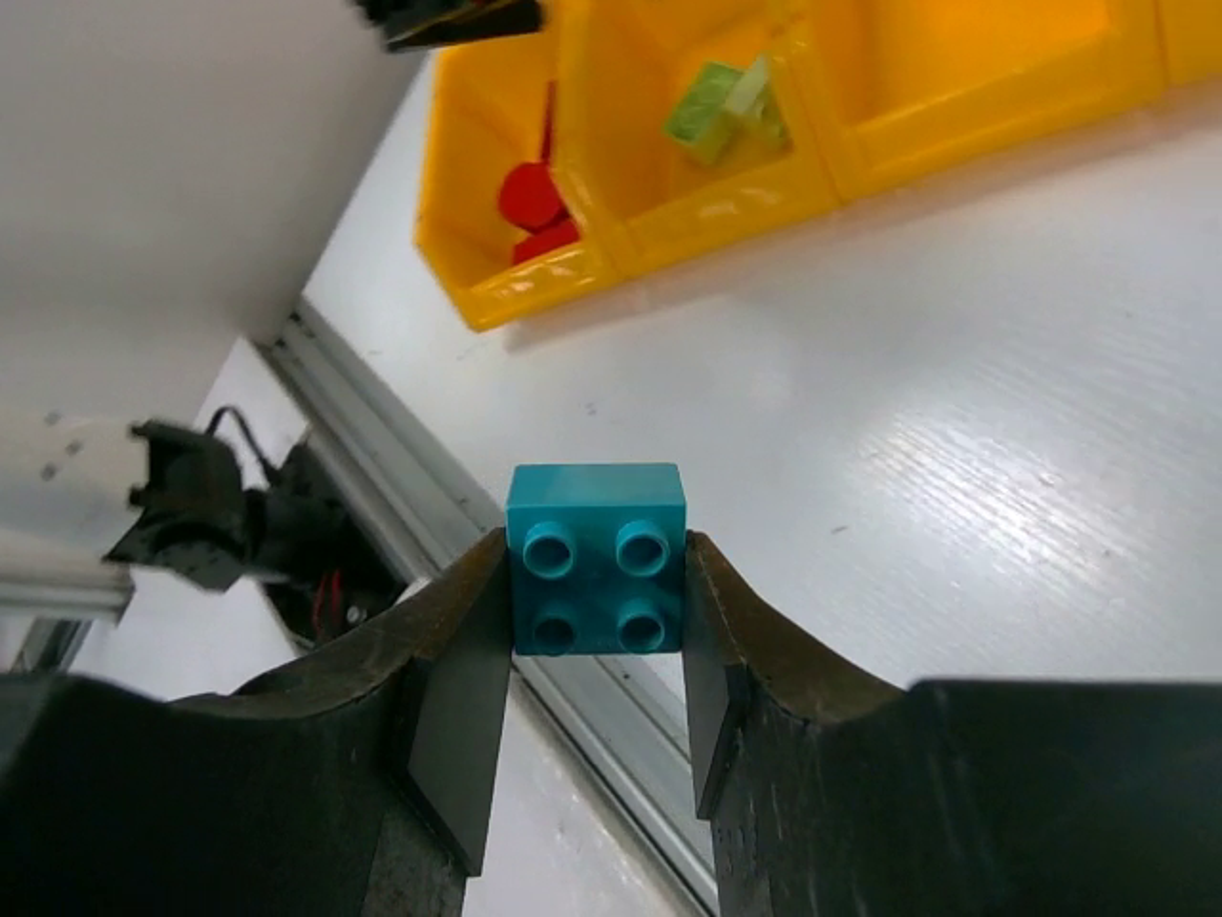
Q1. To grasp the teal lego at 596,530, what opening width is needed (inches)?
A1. about 1.2 in

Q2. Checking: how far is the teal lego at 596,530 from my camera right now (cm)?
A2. about 13.0 cm

